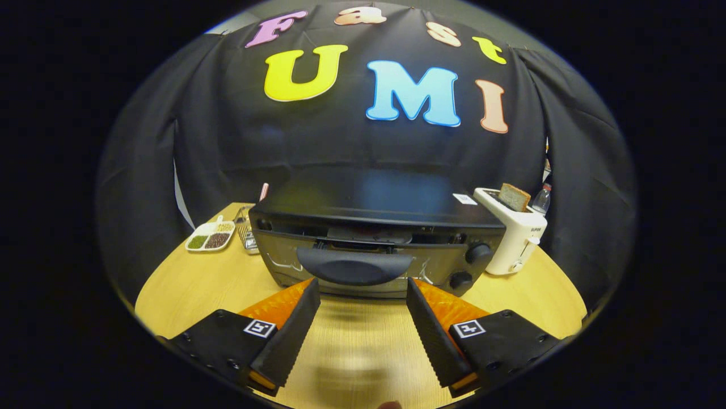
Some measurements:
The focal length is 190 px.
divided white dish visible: Yes.
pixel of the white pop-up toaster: x=518, y=238
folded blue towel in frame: No.
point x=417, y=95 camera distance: 52.4 centimeters.
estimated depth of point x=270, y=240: 19.8 centimeters.
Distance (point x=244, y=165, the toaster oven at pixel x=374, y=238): 67.0 centimeters.
